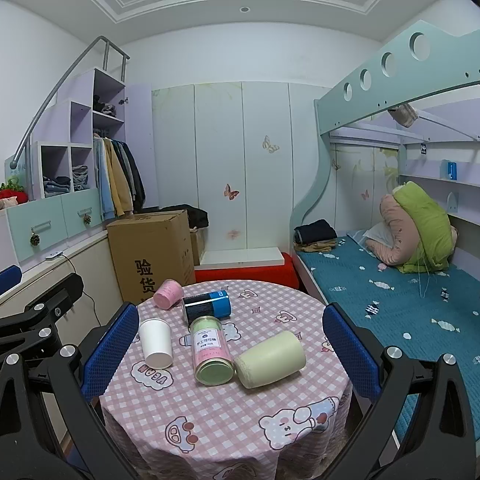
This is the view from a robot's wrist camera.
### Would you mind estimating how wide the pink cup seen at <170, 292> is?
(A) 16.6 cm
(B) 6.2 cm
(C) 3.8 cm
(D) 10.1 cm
(B) 6.2 cm

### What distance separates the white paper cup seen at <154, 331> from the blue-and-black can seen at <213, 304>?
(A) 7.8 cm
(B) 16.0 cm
(B) 16.0 cm

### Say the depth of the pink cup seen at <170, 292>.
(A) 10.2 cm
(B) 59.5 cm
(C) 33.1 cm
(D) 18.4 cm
(B) 59.5 cm

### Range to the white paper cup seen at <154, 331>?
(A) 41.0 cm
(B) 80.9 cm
(A) 41.0 cm

